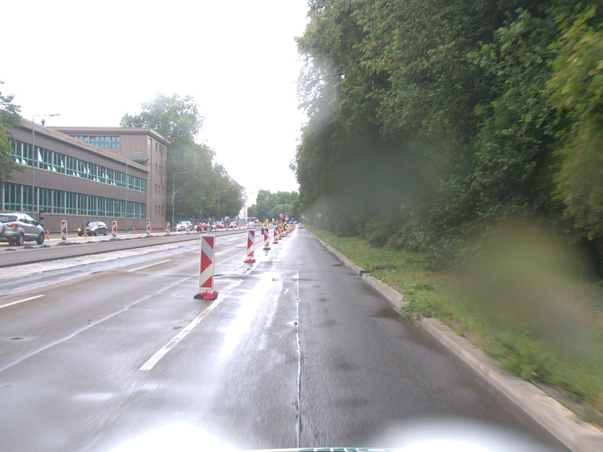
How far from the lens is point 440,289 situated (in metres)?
12.5

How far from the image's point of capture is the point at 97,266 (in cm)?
2006

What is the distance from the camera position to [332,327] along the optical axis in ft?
30.5

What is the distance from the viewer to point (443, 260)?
15.8 meters

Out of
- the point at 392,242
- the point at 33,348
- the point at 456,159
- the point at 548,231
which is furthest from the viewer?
the point at 392,242

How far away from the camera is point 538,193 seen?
43.0ft

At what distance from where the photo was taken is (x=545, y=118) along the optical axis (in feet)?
38.9

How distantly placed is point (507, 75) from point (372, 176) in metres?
17.5

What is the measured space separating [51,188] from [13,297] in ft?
190

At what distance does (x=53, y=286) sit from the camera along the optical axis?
14.0m

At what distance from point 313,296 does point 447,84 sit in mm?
5952

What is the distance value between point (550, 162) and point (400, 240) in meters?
13.4

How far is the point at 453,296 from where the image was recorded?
1124 centimetres

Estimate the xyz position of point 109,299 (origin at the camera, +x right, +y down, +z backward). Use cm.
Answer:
(-378, 138, -1206)

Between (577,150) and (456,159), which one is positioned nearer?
(577,150)

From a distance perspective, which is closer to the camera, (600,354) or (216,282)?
(600,354)

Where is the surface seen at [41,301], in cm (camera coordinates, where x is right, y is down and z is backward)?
(-489, 135, -1156)

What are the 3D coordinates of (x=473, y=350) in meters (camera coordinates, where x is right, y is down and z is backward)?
(2.03, 1.40, -7.13)

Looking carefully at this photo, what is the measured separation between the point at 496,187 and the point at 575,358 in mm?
8247

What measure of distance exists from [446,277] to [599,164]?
7.45 meters

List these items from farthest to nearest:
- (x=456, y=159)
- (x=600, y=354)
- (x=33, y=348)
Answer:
(x=456, y=159) > (x=33, y=348) > (x=600, y=354)

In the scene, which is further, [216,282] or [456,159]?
[456,159]

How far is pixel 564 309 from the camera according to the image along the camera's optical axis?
9.86m
